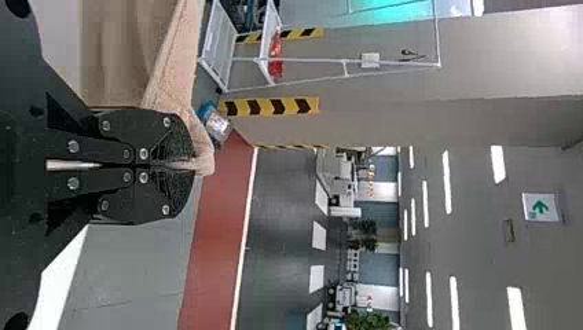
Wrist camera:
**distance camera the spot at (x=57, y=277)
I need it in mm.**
358 mm from the camera.

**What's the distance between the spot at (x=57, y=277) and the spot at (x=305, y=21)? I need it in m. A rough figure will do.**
Around 2.46 m.

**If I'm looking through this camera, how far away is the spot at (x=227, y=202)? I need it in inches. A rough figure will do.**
It's about 103 in away.

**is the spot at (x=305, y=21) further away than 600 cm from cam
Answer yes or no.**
No.

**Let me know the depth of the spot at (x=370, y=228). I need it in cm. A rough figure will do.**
That's 1492 cm.

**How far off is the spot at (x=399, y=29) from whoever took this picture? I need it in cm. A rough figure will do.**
218 cm, roughly.

